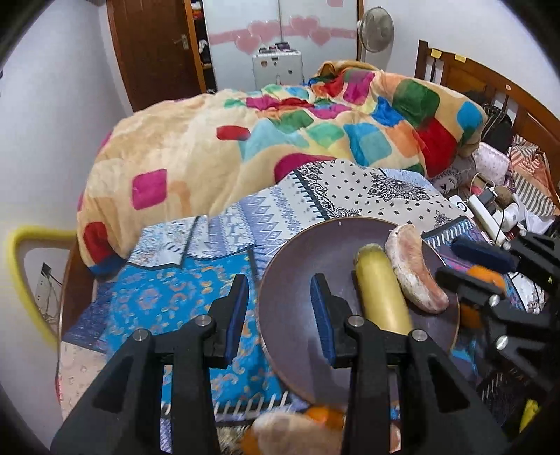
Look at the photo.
Find the yellow banana and give the pixel.
=> (382, 291)
I want to know how far the heaped colourful blanket at pixel (280, 140) is from the camera. (Unit: cm) Roughly is fine. Spell it out.
=> Forty centimetres
Give the pixel coordinates of the dark purple plate.
=> (291, 266)
I want to know how far the point at (164, 329) is from the camera. (Unit: cm) Roughly is fine. Spell it out.
=> Eighteen centimetres
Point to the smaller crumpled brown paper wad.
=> Can't see any smaller crumpled brown paper wad
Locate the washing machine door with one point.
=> Not in the image
